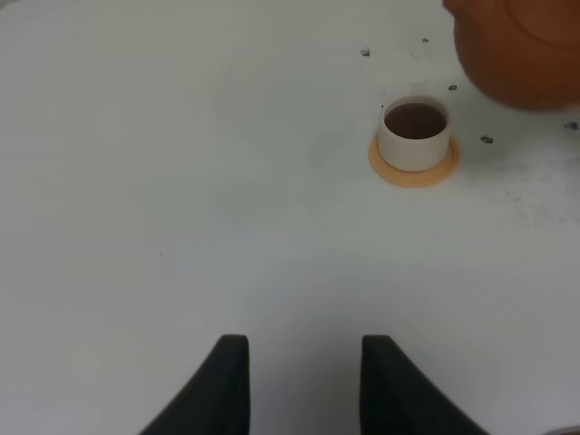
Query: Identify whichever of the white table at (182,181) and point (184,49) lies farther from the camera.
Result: Point (184,49).
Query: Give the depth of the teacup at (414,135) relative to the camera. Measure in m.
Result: ~0.442 metres.
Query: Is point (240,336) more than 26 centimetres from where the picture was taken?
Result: Yes.
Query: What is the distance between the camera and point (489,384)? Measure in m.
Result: ~0.333 metres.
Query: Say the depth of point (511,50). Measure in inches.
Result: ~10.3 inches.
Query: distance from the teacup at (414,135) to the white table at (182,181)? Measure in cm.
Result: ~19.4 centimetres.
